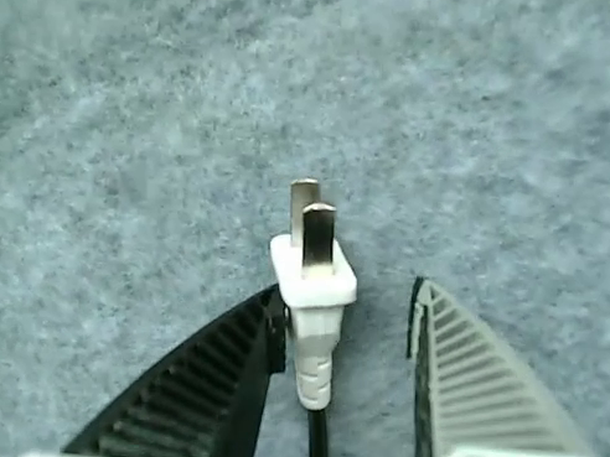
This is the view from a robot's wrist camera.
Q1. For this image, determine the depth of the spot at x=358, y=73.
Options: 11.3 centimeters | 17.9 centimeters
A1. 11.3 centimeters

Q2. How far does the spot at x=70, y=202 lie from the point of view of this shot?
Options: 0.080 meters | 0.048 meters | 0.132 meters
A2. 0.132 meters

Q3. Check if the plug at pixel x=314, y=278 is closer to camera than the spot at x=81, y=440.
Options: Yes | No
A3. No

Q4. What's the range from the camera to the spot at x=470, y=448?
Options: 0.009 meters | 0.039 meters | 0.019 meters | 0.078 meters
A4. 0.078 meters

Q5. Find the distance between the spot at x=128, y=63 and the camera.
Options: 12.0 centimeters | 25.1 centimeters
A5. 12.0 centimeters

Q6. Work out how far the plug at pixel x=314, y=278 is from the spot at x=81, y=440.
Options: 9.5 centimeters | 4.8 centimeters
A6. 4.8 centimeters

